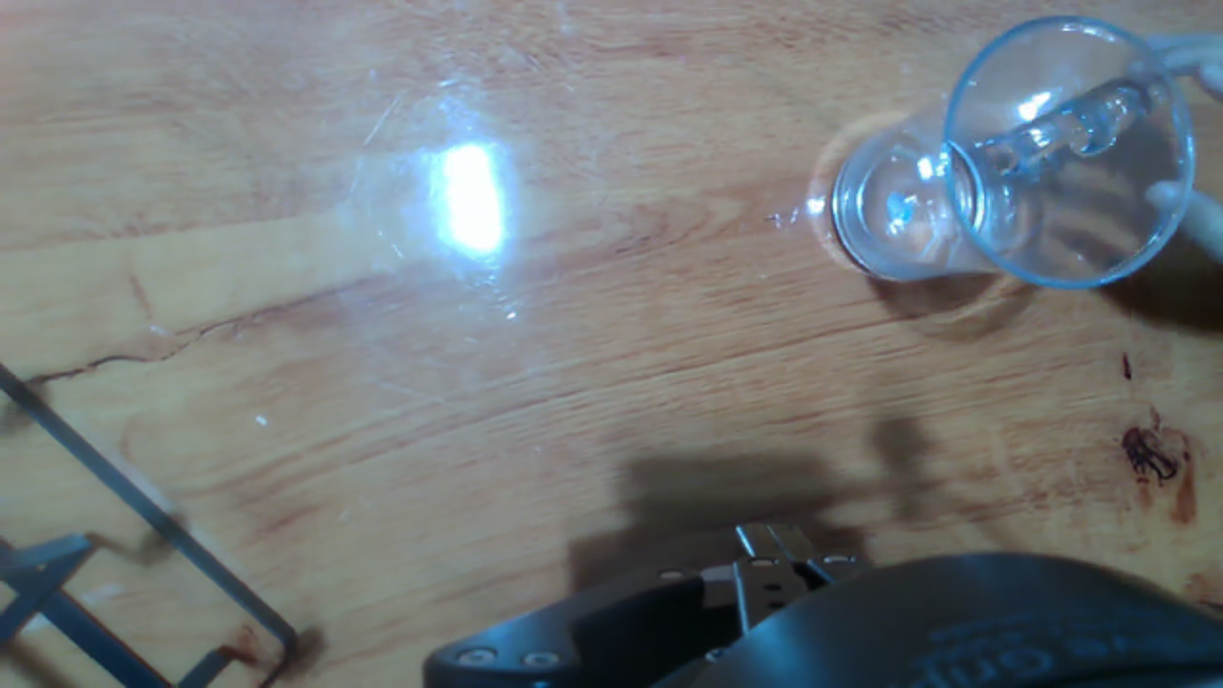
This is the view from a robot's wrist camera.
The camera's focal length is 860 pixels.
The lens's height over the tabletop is 0.408 m.
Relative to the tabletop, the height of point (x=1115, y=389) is 0.000 m.
